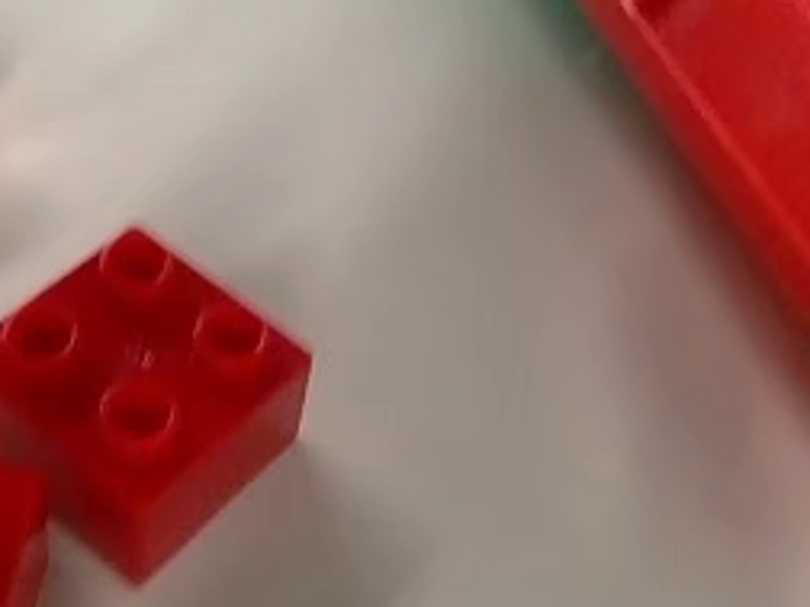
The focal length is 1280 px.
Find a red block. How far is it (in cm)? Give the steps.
Position in the image: (152, 396)
Edges: (29, 306), (243, 487)
Span in the image = √((243 - 29)² + (487 - 306)²) = 280 px
Real span ≈ 3.4 cm
Distance = focal length × real span / span in the image = 1280 × 3.4 / 280 = 15.5 cm
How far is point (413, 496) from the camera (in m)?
0.17
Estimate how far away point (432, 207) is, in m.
0.20
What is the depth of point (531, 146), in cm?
21.3
